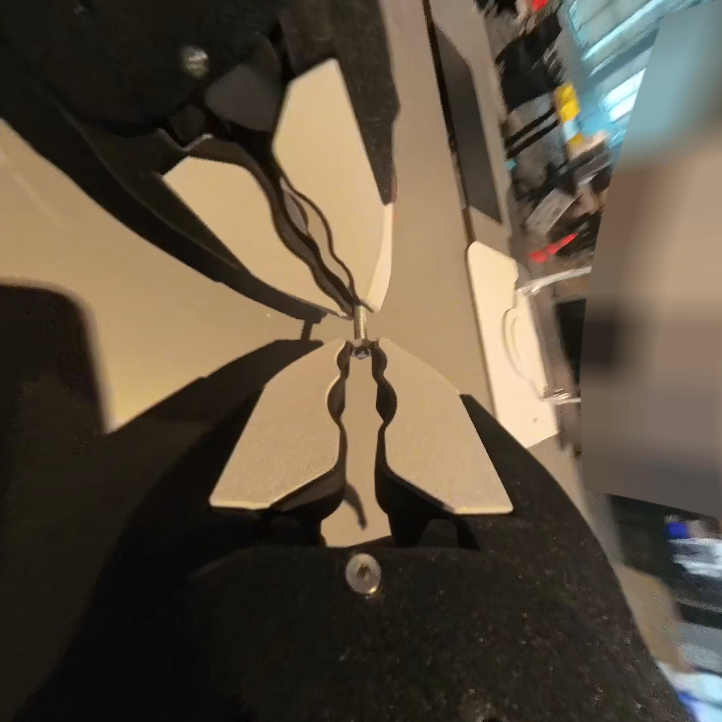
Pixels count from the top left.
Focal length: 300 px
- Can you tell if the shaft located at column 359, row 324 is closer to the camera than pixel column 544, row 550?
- No
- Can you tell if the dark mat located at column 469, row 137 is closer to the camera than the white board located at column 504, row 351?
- No
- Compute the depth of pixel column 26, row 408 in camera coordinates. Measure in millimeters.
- 98 mm
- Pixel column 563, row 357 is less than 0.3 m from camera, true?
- No
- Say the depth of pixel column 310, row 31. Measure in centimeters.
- 7.5 cm
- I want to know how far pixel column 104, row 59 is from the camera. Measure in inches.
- 2.9 in
